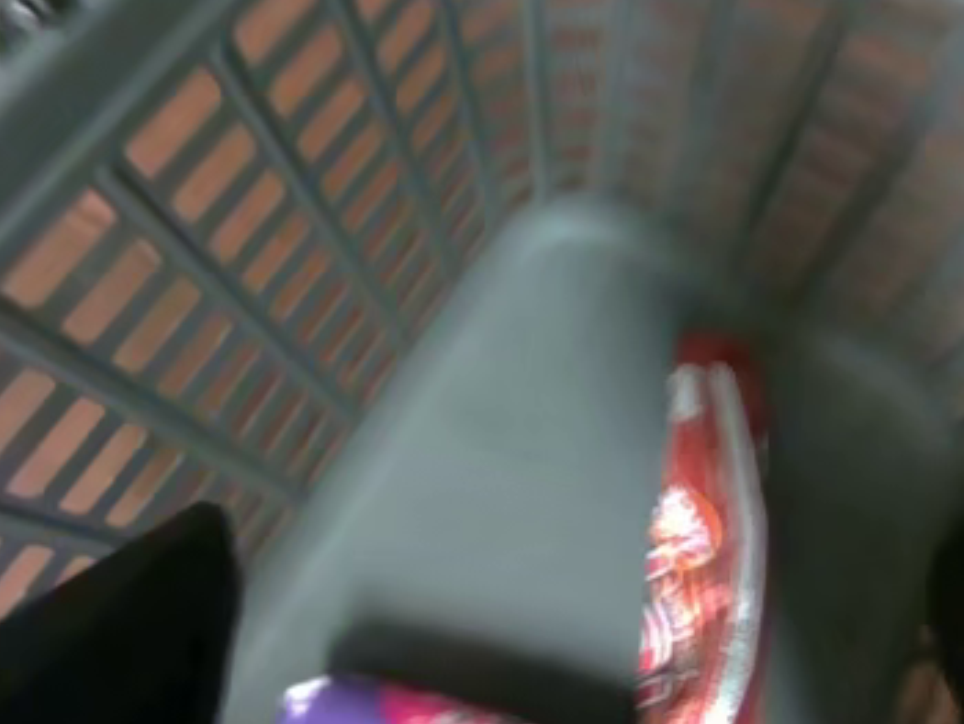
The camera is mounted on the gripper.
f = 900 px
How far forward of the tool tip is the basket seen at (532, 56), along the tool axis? Roughly 24.8 cm.
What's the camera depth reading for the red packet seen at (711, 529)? Roughly 34.3 cm.
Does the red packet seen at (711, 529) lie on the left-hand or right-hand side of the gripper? Right.
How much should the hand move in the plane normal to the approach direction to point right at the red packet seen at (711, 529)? Right 5.1 cm, down 17.8 cm.
